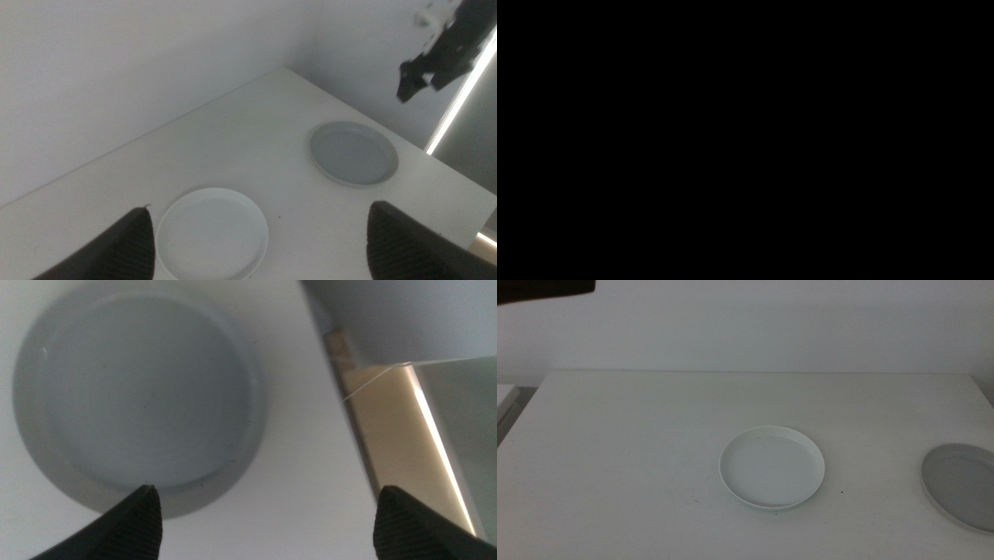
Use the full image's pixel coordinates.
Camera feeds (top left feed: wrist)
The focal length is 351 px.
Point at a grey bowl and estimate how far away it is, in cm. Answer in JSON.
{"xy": [353, 152], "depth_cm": 75.4}
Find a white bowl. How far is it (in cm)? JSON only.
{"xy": [211, 232], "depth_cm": 61.5}
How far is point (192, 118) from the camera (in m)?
0.819
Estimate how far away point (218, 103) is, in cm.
86.1
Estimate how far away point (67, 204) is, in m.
0.654
